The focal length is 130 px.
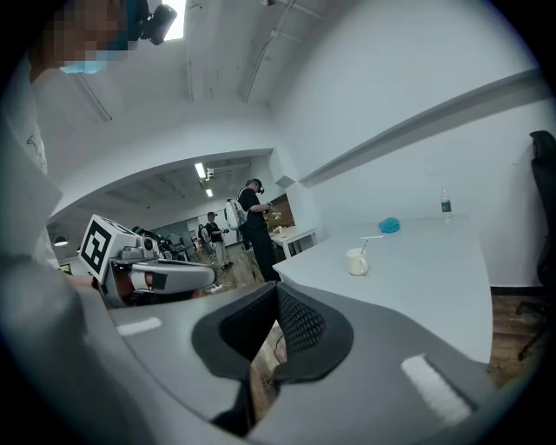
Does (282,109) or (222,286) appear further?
(222,286)

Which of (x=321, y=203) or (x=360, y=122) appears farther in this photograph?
(x=321, y=203)

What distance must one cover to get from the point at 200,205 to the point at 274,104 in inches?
205.68

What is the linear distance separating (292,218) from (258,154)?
1.45m

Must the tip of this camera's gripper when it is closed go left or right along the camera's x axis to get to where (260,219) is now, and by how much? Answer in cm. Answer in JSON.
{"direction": "left", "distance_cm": 24.5}

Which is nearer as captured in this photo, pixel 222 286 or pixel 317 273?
pixel 317 273

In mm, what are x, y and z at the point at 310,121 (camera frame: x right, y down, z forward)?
(394, -1207, 1368)

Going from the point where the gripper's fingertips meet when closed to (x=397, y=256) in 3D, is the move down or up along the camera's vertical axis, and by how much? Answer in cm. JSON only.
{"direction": "down", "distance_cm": 11.4}

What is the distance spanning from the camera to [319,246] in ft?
3.19

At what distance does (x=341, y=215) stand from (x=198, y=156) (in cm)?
203.8

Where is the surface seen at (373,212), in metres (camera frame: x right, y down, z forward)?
(0.981, -0.073, 1.175)

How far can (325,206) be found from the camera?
1.81 m

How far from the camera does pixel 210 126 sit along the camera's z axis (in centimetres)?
157.5

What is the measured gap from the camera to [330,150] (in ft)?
4.20

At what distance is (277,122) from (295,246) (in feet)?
7.50

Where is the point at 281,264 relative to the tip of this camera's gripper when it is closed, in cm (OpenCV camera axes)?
(2.4, 24.4, 73.2)

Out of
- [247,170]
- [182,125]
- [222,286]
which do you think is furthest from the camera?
[247,170]

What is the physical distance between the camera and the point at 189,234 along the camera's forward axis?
541.1 cm

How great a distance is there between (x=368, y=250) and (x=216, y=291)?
2.50 meters

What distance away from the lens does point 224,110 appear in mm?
1669

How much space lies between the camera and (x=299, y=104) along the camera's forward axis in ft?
4.62

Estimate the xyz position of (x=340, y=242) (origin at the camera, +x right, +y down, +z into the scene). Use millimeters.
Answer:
(457, 167, 915)

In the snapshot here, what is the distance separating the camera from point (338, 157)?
1247 mm

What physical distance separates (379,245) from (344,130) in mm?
1094

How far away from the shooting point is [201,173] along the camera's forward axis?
341.5 cm

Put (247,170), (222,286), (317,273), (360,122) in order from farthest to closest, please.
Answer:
(247,170)
(222,286)
(360,122)
(317,273)

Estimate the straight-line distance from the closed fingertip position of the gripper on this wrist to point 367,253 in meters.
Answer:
0.70
